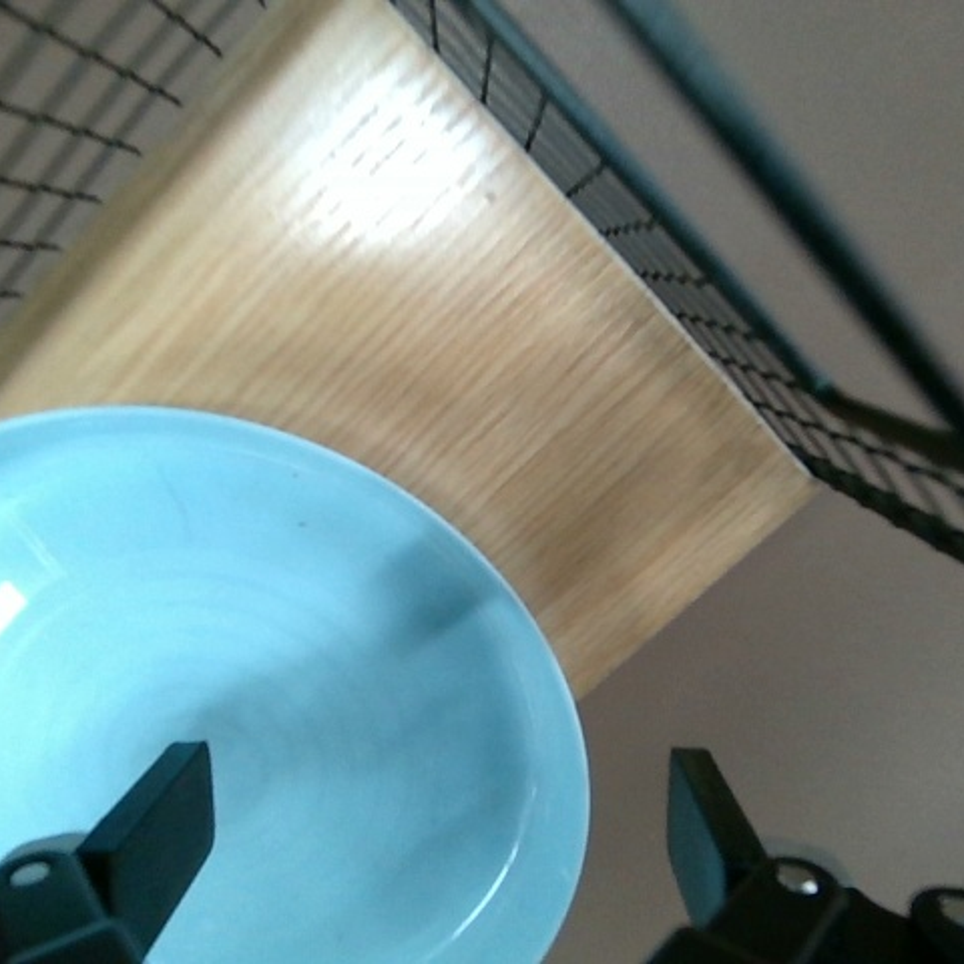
If the gripper stays perfectly still, does the light wooden board @ <340, 266> have to move to the right to line up with it?
Answer: Yes
Can you confirm whether the plate @ <95, 587> is to the right of the gripper?
Answer: No
Is the plate @ <95, 587> located up or down from the light wooden board @ <340, 266>, as seen in the picture?
Answer: Down
